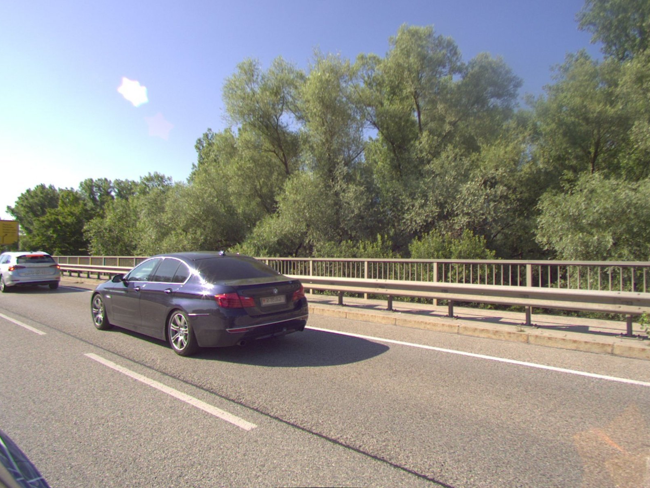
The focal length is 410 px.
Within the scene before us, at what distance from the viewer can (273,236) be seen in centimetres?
2169

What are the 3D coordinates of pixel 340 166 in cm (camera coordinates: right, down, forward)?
(80, -384, 2067)

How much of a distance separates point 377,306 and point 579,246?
7.94m

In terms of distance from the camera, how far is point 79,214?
4581 centimetres

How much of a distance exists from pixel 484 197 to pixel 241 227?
13.1 meters

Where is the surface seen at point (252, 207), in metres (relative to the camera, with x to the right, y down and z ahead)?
(-5.06, -2.47, 28.25)

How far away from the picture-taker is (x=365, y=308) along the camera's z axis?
926 centimetres

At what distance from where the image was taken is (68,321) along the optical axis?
8858 millimetres

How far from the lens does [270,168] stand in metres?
26.4

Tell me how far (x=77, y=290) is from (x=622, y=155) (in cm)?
3147

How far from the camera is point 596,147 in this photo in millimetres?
24075

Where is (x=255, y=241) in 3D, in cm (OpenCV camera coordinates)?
(-355, -11, 2057)

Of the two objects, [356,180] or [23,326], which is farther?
[356,180]

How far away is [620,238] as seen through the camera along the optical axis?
13919 mm

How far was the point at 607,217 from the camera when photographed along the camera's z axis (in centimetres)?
1300

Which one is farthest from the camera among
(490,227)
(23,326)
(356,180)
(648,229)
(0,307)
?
(356,180)

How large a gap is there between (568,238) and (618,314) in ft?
33.7

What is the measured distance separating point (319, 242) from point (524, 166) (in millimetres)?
10796

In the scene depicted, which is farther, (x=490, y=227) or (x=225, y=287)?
(x=490, y=227)

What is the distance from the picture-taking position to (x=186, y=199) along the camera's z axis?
21473mm

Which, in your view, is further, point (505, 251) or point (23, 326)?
point (505, 251)

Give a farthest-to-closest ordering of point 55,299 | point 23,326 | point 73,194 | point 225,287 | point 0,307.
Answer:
point 73,194 → point 55,299 → point 0,307 → point 23,326 → point 225,287

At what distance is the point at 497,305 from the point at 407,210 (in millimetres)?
15605
